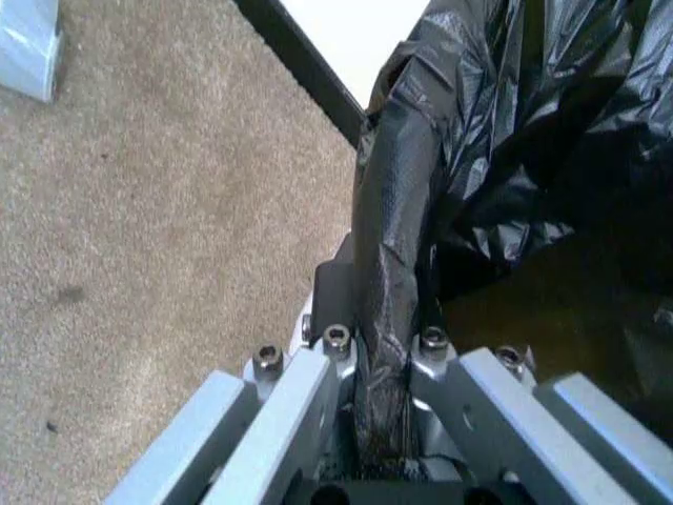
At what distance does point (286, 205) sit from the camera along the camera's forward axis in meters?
0.45

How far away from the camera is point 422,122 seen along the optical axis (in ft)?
0.35

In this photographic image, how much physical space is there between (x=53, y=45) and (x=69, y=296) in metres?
0.15

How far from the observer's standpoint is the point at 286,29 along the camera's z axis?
42.8cm

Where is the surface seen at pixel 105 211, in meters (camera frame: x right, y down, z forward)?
(-0.218, -0.030, 0.320)

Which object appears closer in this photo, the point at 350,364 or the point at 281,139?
the point at 350,364

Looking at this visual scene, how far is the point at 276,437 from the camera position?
0.215ft

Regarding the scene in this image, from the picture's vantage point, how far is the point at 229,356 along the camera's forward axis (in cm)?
38.8

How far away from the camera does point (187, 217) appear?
369 millimetres

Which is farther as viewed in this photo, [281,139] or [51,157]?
[281,139]

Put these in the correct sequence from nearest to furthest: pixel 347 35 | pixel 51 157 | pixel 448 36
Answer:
1. pixel 448 36
2. pixel 51 157
3. pixel 347 35

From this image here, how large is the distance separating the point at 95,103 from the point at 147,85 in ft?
0.17

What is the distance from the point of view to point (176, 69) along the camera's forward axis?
1.220 ft

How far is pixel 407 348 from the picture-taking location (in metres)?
0.09

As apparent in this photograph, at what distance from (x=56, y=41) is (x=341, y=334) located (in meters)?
0.32

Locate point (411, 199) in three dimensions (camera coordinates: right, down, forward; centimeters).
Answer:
(2.3, -1.2, 10.2)

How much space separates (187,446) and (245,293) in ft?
1.15

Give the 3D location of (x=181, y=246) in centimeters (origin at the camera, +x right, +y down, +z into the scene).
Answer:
(-16.4, -0.6, 36.3)

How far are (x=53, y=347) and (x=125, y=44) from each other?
227 mm

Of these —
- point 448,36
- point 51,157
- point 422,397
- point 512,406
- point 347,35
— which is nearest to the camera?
point 512,406

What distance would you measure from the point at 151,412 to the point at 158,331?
59 millimetres

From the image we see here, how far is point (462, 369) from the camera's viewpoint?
80mm

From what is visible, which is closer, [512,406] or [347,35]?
[512,406]
